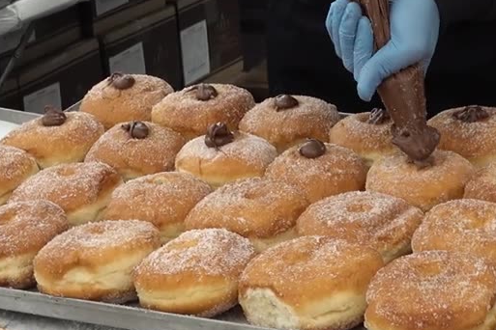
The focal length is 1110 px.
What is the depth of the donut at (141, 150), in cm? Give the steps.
Opposite edges: (88, 150), (179, 150)
Physical size ≈ 16.4 cm
Size in pixels = 179 - 88 = 91 px
Depth = focal length * physical size / size in pixels = 1110 * 16.4 / 91 = 200.0 cm
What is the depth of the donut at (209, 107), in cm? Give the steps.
Opposite edges: (150, 120), (253, 97)
Physical size ≈ 20.5 cm
Size in pixels = sqrt((253 - 150)^2 + (120 - 97)^2) = 106 px
Depth = focal length * physical size / size in pixels = 1110 * 20.5 / 106 = 214.7 cm
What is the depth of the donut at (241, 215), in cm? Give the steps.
Opposite edges: (195, 205), (293, 232)
Physical size ≈ 16.1 cm
Size in pixels = sqrt((293 - 195)^2 + (232 - 205)^2) = 102 px
Depth = focal length * physical size / size in pixels = 1110 * 16.1 / 102 = 175.2 cm
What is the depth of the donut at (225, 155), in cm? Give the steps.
Opposite edges: (189, 140), (263, 173)
Physical size ≈ 14.2 cm
Size in pixels = sqrt((263 - 189)^2 + (173 - 140)^2) = 81 px
Depth = focal length * physical size / size in pixels = 1110 * 14.2 / 81 = 194.6 cm
